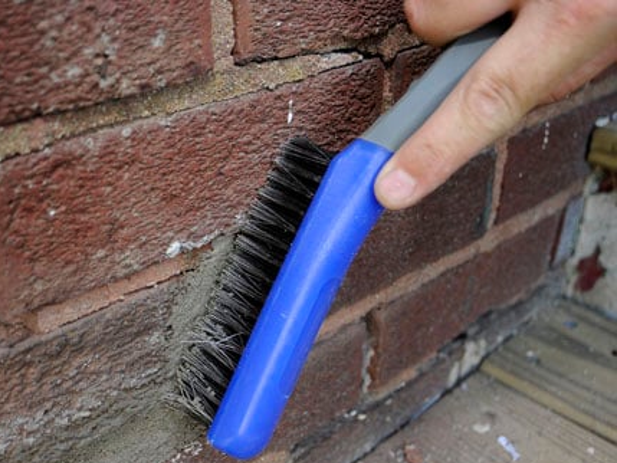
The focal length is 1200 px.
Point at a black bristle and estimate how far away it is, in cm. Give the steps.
Pixel: (248, 276)
Endpoints: (187, 409), (308, 141)
Size in the image = √((308 - 187)² + (409 - 141)²) = 294 px
True size ≈ 12.8 cm
Distance from the camera = focal length × true size / size in the image = 1200 × 12.8 / 294 = 52.2 cm
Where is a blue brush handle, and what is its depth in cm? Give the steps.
Pixel: (301, 301)
Endpoints: (229, 453), (370, 143)
Size in the image = √((370 - 229)² + (453 - 143)²) = 341 px
True size ≈ 13.9 cm
Distance from the camera = focal length × true size / size in the image = 1200 × 13.9 / 341 = 48.9 cm
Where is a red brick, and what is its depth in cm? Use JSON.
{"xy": [144, 187], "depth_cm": 47.1}
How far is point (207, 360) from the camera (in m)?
0.528
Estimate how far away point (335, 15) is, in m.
0.515
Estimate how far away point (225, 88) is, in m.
0.488
